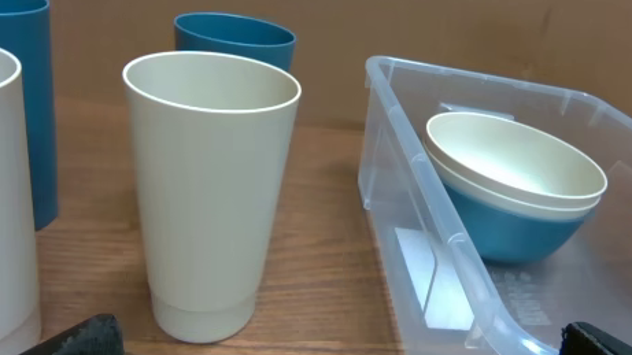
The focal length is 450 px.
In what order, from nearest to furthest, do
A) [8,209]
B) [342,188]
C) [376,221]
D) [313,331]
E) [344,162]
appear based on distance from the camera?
1. [8,209]
2. [313,331]
3. [376,221]
4. [342,188]
5. [344,162]

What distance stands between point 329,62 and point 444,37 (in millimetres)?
154

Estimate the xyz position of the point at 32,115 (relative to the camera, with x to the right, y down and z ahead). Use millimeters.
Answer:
(-192, -42, 313)

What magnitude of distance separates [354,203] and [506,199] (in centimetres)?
16.7

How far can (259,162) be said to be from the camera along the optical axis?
8.84 inches

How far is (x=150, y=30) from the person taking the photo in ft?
1.790

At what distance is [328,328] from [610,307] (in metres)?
0.261

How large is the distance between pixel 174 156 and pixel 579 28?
0.589m

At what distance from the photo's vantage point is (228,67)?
10.66 inches

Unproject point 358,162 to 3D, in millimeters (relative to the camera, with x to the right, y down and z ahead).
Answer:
(53, -18, 550)

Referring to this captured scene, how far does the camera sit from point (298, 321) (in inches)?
12.54

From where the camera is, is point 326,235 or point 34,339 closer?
point 34,339

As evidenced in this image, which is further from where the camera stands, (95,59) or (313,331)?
(95,59)

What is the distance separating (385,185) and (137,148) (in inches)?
8.43

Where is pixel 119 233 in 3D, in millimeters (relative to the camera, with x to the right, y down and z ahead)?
(-159, 46, 371)

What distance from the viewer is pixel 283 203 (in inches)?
17.57

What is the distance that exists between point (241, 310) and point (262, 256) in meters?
0.041

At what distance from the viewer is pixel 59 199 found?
397mm

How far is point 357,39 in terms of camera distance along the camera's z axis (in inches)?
22.32

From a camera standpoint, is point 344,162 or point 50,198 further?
point 344,162

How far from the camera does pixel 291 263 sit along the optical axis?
14.58 inches

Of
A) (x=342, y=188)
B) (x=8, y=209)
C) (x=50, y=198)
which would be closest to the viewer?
(x=8, y=209)

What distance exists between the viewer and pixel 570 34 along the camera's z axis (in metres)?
0.581
